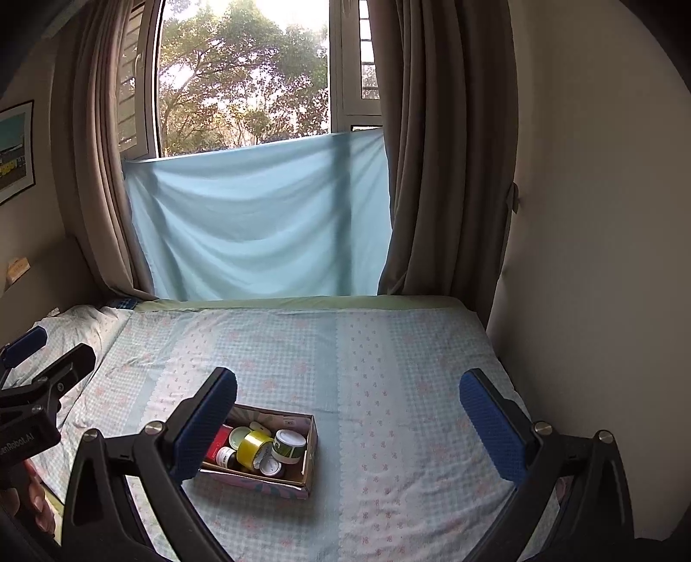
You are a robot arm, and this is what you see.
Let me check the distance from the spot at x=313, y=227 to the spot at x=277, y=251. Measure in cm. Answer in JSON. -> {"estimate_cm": 20.3}
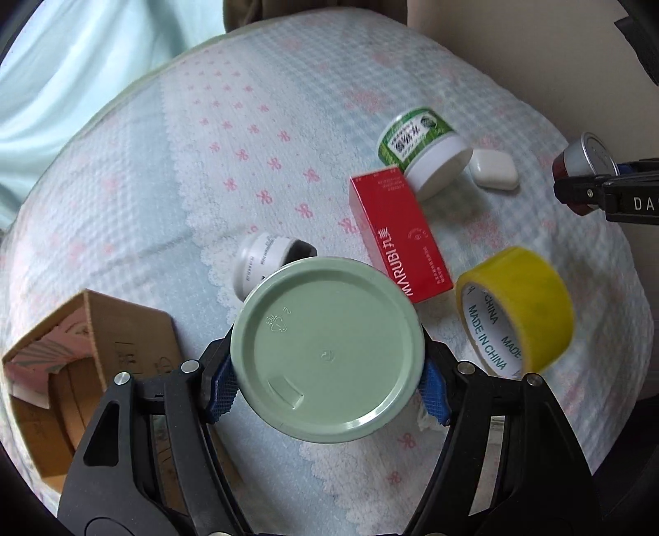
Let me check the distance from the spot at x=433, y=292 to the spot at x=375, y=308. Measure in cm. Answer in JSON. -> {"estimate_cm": 8.9}
